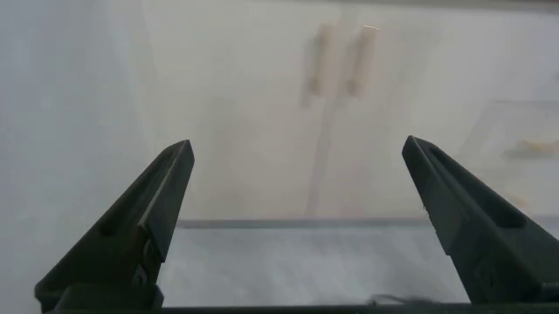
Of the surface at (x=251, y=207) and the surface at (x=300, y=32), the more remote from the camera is the surface at (x=251, y=207).
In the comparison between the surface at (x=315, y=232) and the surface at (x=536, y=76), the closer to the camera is the surface at (x=536, y=76).
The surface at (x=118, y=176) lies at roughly 0.555 meters from the camera.
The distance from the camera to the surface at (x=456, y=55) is 0.593 meters.
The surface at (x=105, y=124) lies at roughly 0.508 meters from the camera.
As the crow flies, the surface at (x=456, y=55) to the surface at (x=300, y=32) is 0.337 meters.
